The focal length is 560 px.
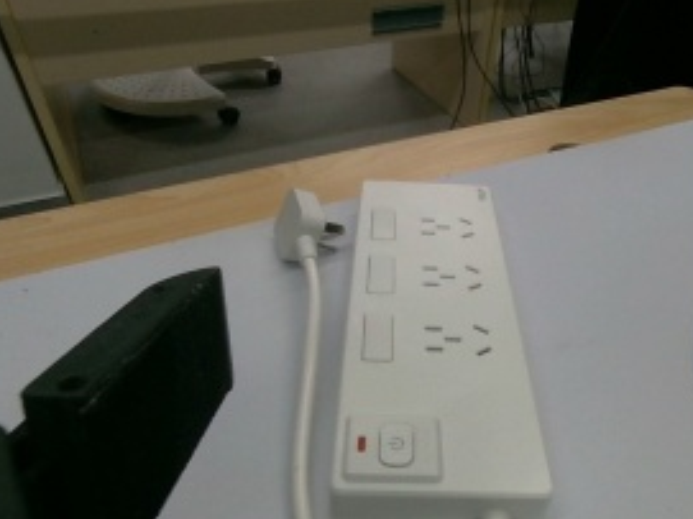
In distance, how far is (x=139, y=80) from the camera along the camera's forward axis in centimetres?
181.5

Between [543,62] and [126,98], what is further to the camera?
[543,62]

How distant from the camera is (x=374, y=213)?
0.34 meters

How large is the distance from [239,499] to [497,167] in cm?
30.6

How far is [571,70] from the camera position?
1.41 m

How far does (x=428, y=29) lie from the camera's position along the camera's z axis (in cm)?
149.7

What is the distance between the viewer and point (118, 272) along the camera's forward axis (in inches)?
13.42

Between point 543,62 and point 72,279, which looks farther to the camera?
point 543,62

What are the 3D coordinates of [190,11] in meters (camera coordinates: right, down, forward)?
(-0.345, -0.556, 1.284)

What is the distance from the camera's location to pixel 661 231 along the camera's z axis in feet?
1.20

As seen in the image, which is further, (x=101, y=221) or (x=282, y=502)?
(x=101, y=221)

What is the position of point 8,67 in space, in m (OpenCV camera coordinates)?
(-0.688, -0.394, 1.215)

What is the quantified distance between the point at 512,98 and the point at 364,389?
70.64 inches

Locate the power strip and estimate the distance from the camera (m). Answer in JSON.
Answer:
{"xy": [441, 346], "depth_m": 0.259}

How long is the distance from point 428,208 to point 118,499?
290 mm

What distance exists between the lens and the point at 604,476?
0.760 ft

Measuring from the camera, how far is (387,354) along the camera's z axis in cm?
25.6

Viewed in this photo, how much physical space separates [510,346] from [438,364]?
0.04 meters
